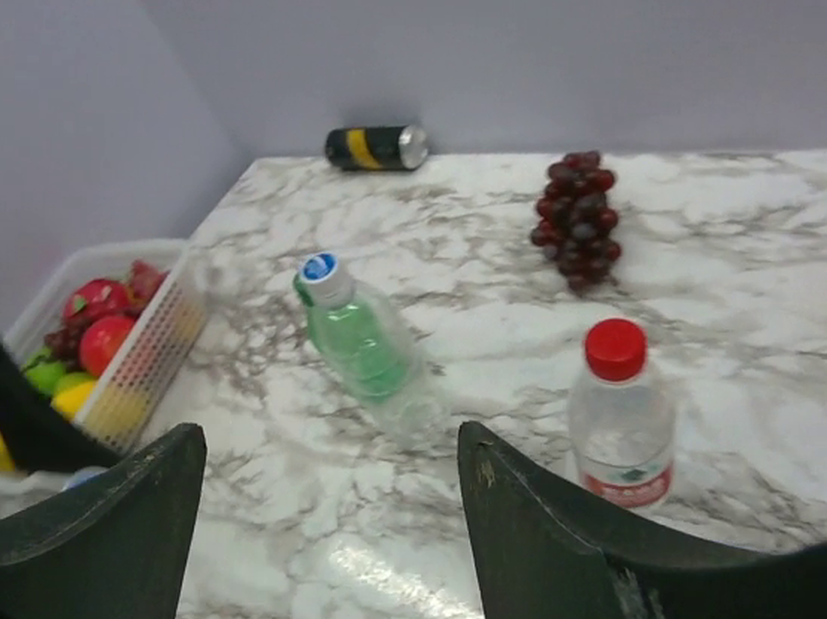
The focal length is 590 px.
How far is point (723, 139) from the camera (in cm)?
58.3
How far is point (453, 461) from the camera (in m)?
0.51
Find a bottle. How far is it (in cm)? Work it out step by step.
Position in the image: (620, 403)
Edge pixels: (568, 413), (673, 413)
Size in pixels = 673 - 568 = 105 px
Actual size: about 6.0 cm
Depth = focal length * actual size / size in pixels = 590 * 6.0 / 105 = 33.7 cm
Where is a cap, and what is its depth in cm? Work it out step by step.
Position in the image: (615, 345)
Edge pixels: (615, 318), (615, 381)
Size in pixels = 381 - 318 = 63 px
Actual size: about 3.3 cm
Depth = focal length * actual size / size in pixels = 590 * 3.3 / 63 = 30.9 cm
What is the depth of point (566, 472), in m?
0.46
